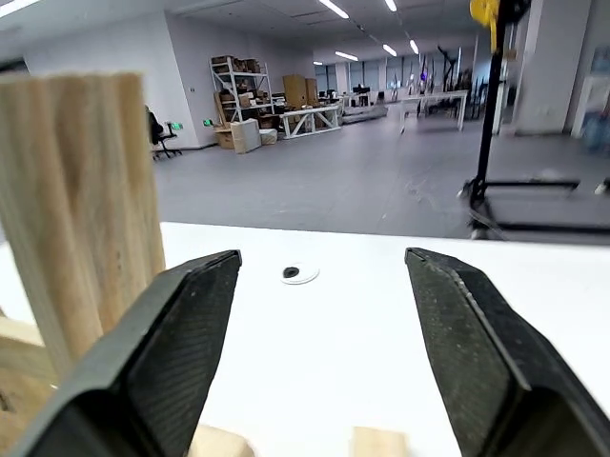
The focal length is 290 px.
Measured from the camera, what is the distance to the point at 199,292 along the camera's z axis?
0.072 meters

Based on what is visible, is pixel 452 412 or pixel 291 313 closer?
pixel 452 412

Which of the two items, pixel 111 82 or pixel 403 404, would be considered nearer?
pixel 111 82

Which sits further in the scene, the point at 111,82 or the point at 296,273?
the point at 296,273

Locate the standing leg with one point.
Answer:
[81, 200]

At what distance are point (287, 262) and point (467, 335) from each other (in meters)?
0.335

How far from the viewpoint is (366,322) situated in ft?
0.937

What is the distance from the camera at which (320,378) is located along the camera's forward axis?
0.238 m

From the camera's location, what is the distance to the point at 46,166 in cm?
6.7

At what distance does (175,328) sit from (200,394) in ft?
0.078

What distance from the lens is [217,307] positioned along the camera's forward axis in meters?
0.084

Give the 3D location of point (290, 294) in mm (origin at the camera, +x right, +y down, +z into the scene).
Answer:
(-30, 61, 334)

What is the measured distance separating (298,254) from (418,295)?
317 millimetres

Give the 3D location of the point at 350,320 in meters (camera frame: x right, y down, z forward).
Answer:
(0.035, 0.079, 0.290)

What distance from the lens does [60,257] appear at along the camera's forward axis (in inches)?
2.98

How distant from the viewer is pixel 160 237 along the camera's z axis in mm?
99

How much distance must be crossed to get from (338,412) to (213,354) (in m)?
0.169

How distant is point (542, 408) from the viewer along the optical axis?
0.049m
